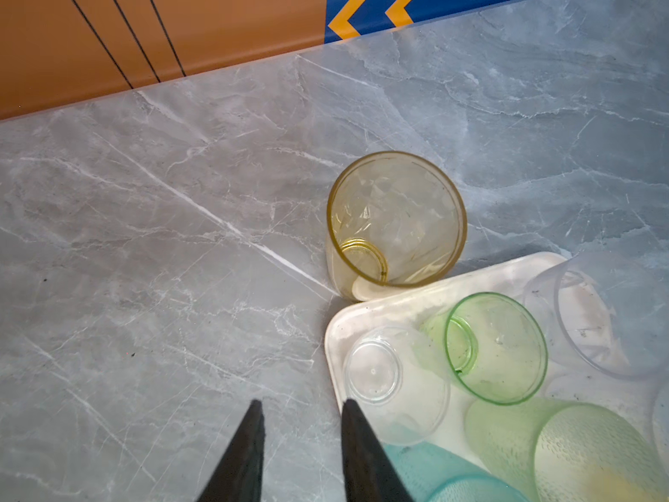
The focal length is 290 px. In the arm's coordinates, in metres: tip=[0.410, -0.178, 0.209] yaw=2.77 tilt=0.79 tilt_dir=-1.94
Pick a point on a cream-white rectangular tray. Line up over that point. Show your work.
Cream-white rectangular tray: at (407, 308)
Where the gripper would land: (301, 377)
Error right in the image ≈ 0.107 m
Error up in the image ≈ 0.060 m
Image right, in the arm's axes = (cos(yaw), sin(yaw)) = (cos(2.77), sin(2.77)) = (-0.932, 0.363)
Image up, in the arm's axes = (-sin(yaw), cos(yaw)) = (-0.363, -0.932)
Move = error right · image right + error up · image up = 0.107 · (-0.932, 0.363) + 0.060 · (-0.363, -0.932) = (-0.122, -0.017) m
Goal = tip + move = (0.410, -0.178) + (-0.122, -0.017) = (0.288, -0.195) m
Length of the move = √((-0.122)² + (-0.017)²) = 0.123 m
Lined up before moving (within 0.02 m)? 0.123 ≥ 0.02, so no
